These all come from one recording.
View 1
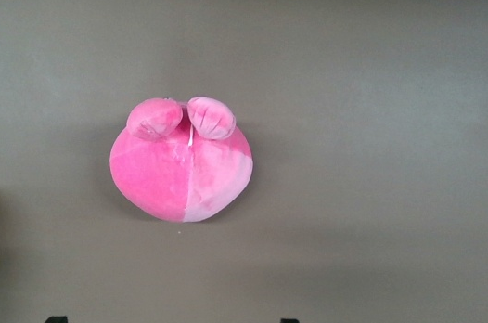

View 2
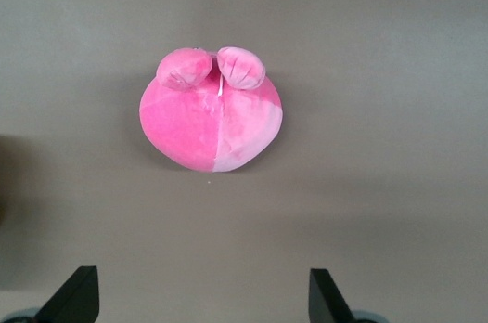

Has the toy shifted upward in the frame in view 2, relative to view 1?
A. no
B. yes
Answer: B. yes
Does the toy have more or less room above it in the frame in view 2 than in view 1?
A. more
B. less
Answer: B. less
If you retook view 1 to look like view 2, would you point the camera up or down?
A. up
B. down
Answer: B. down
